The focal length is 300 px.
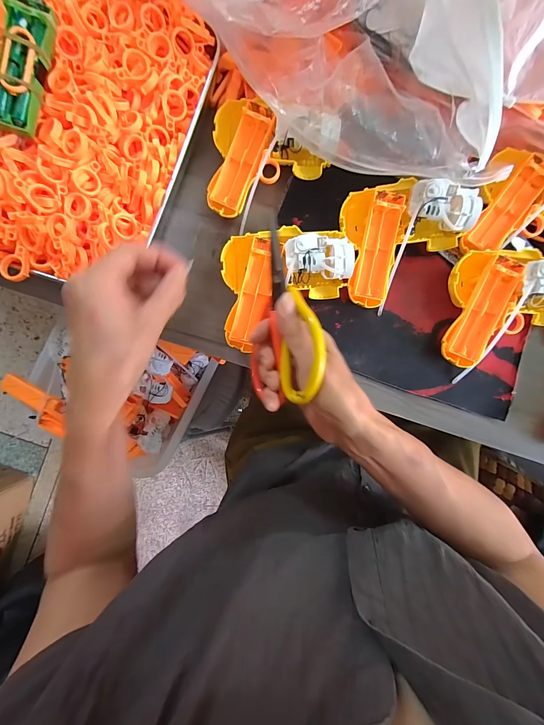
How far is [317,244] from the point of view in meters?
0.310

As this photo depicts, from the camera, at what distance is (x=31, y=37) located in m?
0.255

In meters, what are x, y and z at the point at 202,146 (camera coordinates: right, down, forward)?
(-0.083, -0.256, 0.352)

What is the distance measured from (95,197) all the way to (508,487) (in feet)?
2.558

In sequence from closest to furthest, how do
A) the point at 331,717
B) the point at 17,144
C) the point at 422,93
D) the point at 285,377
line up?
the point at 331,717 < the point at 285,377 < the point at 17,144 < the point at 422,93

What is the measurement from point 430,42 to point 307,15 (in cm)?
10.9

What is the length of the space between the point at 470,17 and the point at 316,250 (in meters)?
0.199

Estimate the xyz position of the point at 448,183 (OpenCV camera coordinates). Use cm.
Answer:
(17.9, -18.1, 30.2)

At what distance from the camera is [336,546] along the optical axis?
25.5cm

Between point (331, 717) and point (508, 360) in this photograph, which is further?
point (508, 360)

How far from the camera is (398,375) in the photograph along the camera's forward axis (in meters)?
0.336

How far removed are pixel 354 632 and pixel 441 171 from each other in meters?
0.400

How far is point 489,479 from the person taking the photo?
56.9 centimetres

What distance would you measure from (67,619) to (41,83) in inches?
17.58

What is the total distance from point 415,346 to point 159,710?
0.349m

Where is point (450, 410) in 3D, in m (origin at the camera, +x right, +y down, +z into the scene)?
(0.198, 0.053, 0.331)

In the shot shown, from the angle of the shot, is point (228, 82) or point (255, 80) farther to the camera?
point (228, 82)

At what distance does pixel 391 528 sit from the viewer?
0.868ft

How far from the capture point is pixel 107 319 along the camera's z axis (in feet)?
0.658

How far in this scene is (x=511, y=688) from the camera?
0.535ft

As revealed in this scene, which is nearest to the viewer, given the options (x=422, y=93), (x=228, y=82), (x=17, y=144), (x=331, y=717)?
(x=331, y=717)

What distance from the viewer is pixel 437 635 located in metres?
0.191

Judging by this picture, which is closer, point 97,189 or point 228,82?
point 97,189
